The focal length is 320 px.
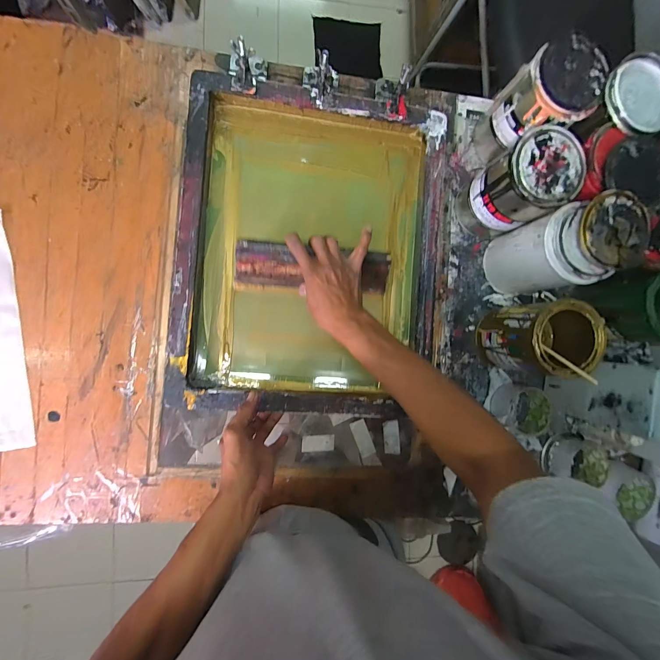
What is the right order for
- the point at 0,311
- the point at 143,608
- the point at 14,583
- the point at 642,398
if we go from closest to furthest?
the point at 143,608
the point at 642,398
the point at 0,311
the point at 14,583

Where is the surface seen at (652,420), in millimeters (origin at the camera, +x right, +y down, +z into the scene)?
(403, 113, 395)

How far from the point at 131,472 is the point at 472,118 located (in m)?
0.833

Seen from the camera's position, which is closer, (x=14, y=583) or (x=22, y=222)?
(x=22, y=222)

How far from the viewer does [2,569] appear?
126.4 centimetres

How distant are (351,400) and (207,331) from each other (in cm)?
25.2

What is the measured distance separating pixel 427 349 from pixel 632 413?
270mm

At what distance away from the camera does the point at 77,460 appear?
1.588ft

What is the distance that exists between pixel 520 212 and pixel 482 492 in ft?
1.290

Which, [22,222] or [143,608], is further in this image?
[22,222]

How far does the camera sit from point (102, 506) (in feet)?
1.591

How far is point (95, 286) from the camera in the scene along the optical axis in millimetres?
488

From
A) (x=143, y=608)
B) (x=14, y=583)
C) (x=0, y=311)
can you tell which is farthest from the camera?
(x=14, y=583)

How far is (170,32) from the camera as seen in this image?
1.327m

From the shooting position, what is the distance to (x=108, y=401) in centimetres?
48.7

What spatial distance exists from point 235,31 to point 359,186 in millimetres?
1420

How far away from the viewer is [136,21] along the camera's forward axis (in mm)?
1285

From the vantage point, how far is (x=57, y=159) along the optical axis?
484mm

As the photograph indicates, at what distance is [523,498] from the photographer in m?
0.255

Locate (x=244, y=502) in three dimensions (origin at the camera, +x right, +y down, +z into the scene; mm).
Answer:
(-100, 201, 368)

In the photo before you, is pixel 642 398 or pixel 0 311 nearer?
pixel 642 398

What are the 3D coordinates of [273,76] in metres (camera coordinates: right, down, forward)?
(-0.095, -0.424, 0.529)

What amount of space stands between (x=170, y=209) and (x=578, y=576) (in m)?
0.625
